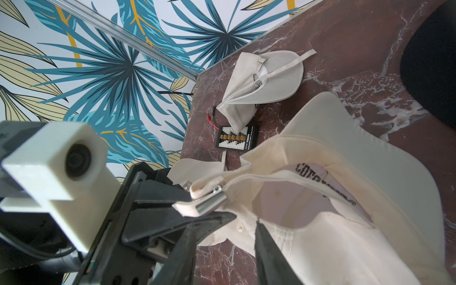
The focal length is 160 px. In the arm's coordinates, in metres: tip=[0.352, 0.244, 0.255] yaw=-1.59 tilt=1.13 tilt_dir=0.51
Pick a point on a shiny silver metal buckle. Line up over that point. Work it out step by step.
Shiny silver metal buckle: at (212, 198)
Where the gripper would land: (341, 225)
Offset right in the picture ≈ -0.013 m
Offset up in the picture ≈ 0.019 m
Picture right, in the arm's axes = (cos(yaw), sin(yaw)) = (cos(-1.59), sin(-1.59)) = (-0.019, -1.000)
Picture up, in the arm's axes = (-sin(yaw), cos(yaw)) = (1.000, -0.019)
Move = offset right × picture right + offset up × picture up = -0.013 × (-0.019, -1.000) + 0.019 × (1.000, -0.019) = (0.019, 0.013) m
New position = tip + move = (0.352, 0.244) + (0.019, 0.013) = (0.371, 0.257) m
Length of the move = √(0.019² + 0.013²) = 0.023 m
Already lined up (within 0.02 m)? 0.023 ≥ 0.02, so no
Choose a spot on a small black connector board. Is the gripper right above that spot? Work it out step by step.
Small black connector board: at (237, 139)
Where the gripper would land: (341, 225)
Offset right in the picture ≈ -0.188 m
Offset up in the picture ≈ 0.191 m
Picture right, in the arm's axes = (cos(yaw), sin(yaw)) = (cos(-1.59), sin(-1.59)) = (-0.019, -1.000)
Picture up, in the arm's axes = (-sin(yaw), cos(yaw)) = (1.000, -0.019)
Move = offset right × picture right + offset up × picture up = -0.188 × (-0.019, -1.000) + 0.191 × (1.000, -0.019) = (0.195, 0.184) m
New position = tip + move = (0.352, 0.244) + (0.195, 0.184) = (0.547, 0.428) m
Length of the move = √(0.195² + 0.184²) = 0.268 m
Lined up (within 0.02 m)? 0.268 ≥ 0.02, so no
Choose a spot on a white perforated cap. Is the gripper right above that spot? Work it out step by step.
White perforated cap: at (266, 76)
Where the gripper would land: (341, 225)
Offset right in the picture ≈ -0.064 m
Offset up in the picture ≈ 0.295 m
Picture right, in the arm's axes = (cos(yaw), sin(yaw)) = (cos(-1.59), sin(-1.59)) = (-0.019, -1.000)
Picture up, in the arm's axes = (-sin(yaw), cos(yaw)) = (1.000, -0.019)
Move = offset right × picture right + offset up × picture up = -0.064 × (-0.019, -1.000) + 0.295 × (1.000, -0.019) = (0.296, 0.058) m
New position = tip + move = (0.352, 0.244) + (0.296, 0.058) = (0.648, 0.302) m
Length of the move = √(0.296² + 0.058²) = 0.302 m
Lined up (within 0.02 m)? 0.302 ≥ 0.02, so no
